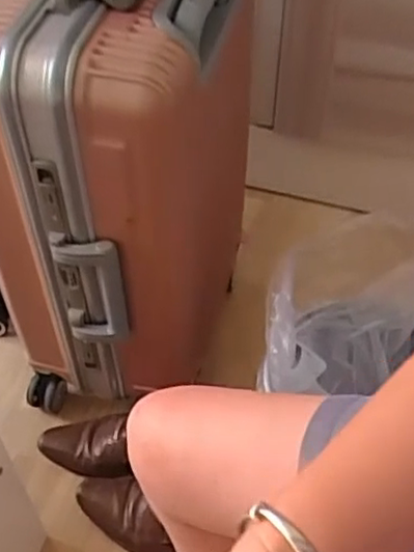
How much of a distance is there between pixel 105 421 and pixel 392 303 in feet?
1.562

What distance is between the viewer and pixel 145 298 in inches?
34.38

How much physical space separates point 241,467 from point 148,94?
0.338 metres

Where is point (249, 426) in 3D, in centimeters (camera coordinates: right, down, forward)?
(3.2, 11.4, 51.5)

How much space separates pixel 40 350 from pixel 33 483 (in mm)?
217

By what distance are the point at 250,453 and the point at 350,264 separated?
1.278ft

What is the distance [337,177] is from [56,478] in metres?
0.798

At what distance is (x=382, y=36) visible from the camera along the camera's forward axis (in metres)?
1.206

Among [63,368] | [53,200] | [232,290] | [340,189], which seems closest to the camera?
[53,200]

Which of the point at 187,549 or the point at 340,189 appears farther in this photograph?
the point at 340,189

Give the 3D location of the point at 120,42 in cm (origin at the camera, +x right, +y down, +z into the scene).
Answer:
(-8.1, -21.3, 66.4)

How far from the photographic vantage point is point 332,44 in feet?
3.995

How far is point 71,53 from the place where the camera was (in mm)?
658

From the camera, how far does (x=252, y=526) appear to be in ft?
0.881

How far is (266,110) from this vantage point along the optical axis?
1.354m

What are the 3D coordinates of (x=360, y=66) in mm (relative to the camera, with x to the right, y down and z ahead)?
(257, -347, 1240)

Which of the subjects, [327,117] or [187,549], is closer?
[187,549]

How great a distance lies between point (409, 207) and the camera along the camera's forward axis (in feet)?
4.630

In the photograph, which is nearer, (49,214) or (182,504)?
(182,504)

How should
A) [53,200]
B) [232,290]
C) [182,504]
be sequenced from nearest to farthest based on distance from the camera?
[182,504], [53,200], [232,290]

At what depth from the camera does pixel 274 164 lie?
1.442m

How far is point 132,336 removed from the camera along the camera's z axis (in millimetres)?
889

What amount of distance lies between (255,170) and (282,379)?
2.798 feet
